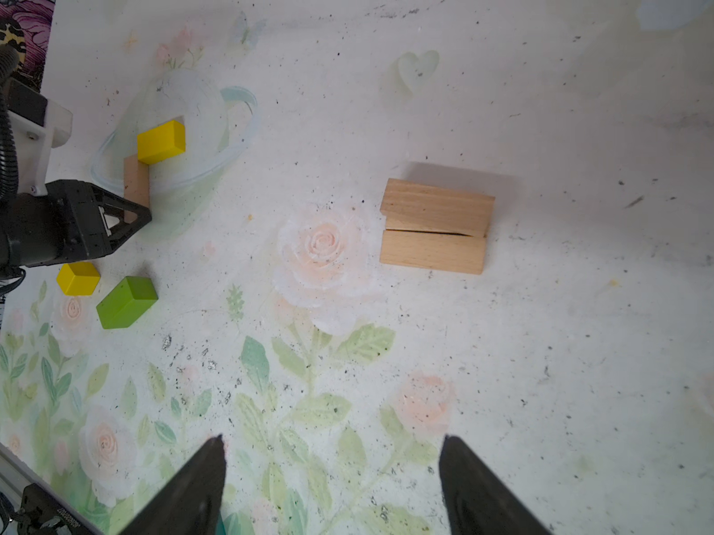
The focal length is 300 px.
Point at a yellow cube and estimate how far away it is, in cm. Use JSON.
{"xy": [161, 143], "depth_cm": 34.1}
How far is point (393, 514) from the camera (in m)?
0.242
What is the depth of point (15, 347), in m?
0.464
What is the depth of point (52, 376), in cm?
42.5
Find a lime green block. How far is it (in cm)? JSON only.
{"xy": [131, 298], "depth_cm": 32.6}
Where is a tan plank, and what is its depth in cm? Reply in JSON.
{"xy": [417, 249], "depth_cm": 22.8}
